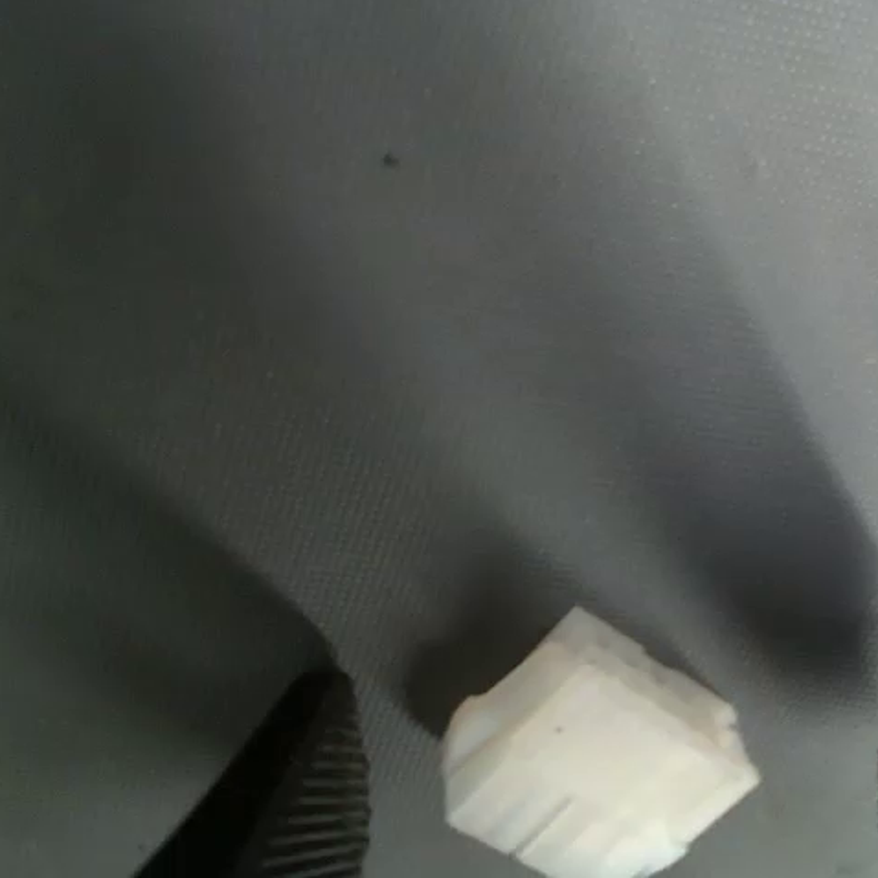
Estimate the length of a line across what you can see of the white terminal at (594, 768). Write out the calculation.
True span ≈ 2.7 cm
Endpoints: (484, 694), (696, 836)
Span in pixels = sqrt((696 - 484)^2 + (836 - 694)^2) = 255 px
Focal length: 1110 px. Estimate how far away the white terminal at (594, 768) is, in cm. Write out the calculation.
Distance from the camera = focal length * true span / span in pixels = 1110 * 2.7 / 255 = 11.8 cm
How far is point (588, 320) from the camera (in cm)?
10.4
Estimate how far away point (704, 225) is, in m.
0.101
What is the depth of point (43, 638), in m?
0.115
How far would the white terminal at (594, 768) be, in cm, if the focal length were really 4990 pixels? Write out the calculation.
Distance from the camera = focal length * true span / span in pixels = 4990 * 2.7 / 255 = 52.8 cm
